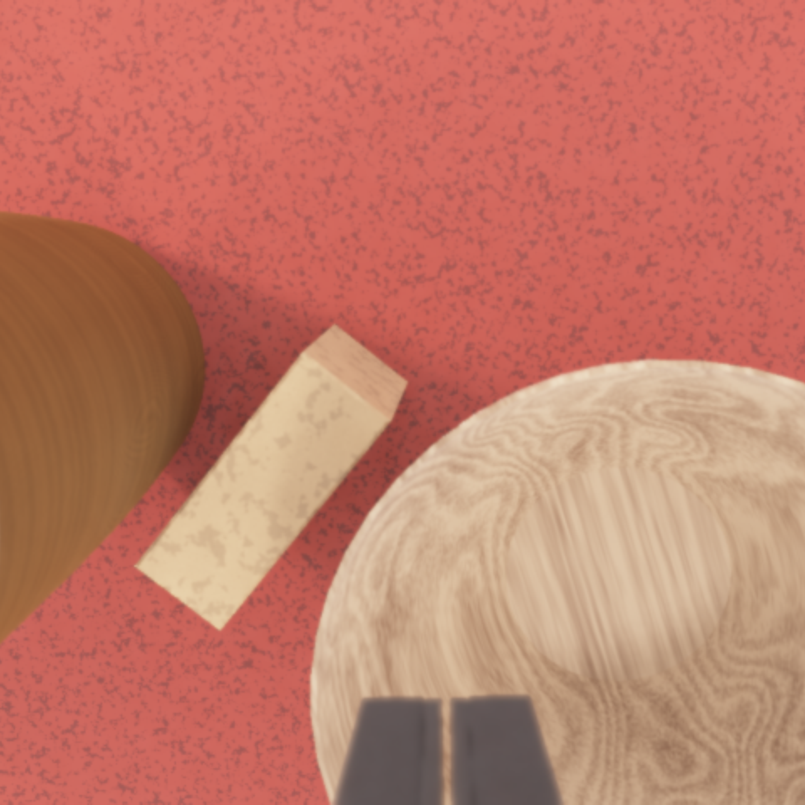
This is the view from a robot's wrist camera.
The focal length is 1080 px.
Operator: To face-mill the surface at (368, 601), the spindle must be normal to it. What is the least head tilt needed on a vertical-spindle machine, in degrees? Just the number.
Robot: 67
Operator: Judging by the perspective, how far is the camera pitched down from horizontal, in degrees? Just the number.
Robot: 78
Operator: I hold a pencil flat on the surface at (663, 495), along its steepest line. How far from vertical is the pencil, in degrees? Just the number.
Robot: 90
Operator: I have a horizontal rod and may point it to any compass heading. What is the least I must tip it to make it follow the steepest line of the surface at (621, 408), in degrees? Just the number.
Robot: 58
